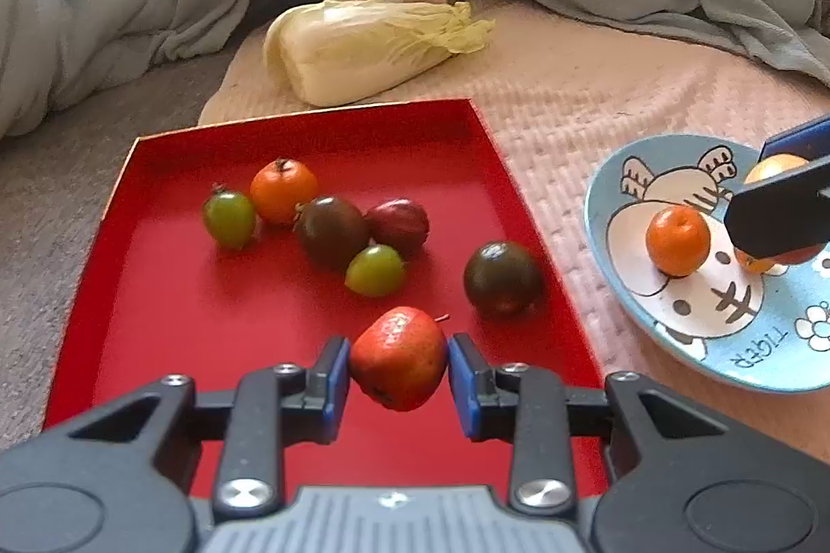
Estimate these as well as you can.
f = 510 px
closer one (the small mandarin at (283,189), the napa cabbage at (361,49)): The small mandarin.
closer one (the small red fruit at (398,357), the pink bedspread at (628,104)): The small red fruit.
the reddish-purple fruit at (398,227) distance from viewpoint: 265 millimetres.
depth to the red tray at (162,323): 251 millimetres.
